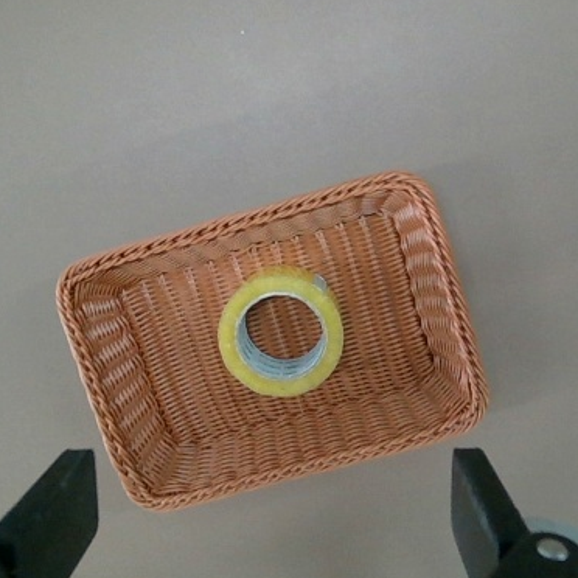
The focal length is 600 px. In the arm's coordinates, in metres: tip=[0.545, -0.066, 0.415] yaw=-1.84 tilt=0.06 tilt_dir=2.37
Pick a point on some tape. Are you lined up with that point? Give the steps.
Tape: at (272, 376)
Spot straight below the gripper: (316, 238)
Error right in the image ~ -0.040 m
Error up in the image ~ -0.118 m
Image right, in the arm's axes = (cos(yaw), sin(yaw)) = (cos(-1.84), sin(-1.84)) = (-0.266, -0.964)
Image up, in the arm's axes = (-sin(yaw), cos(yaw)) = (0.964, -0.266)
Move = error right * image right + error up * image up = -0.040 * (-0.266, -0.964) + (-0.118) * (0.964, -0.266) = (-0.103, 0.070) m
Target = tip + move = (0.545, -0.066) + (-0.103, 0.070) = (0.442, 0.004) m
Length of the move = sqrt((-0.103)**2 + 0.070**2) = 0.125 m
Lined up (within 0.02 m)? 0.125 >= 0.02, so no
